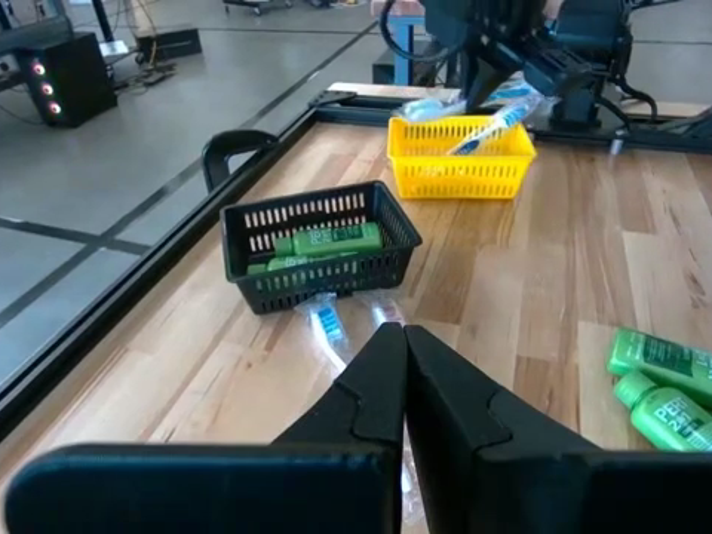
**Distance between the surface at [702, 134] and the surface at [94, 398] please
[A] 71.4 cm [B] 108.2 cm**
A

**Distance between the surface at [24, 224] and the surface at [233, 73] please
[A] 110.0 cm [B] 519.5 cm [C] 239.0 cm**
C

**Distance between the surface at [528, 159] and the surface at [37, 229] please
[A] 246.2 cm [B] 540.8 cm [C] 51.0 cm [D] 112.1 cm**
A

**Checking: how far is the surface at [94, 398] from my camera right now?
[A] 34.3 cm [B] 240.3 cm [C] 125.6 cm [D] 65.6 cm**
A

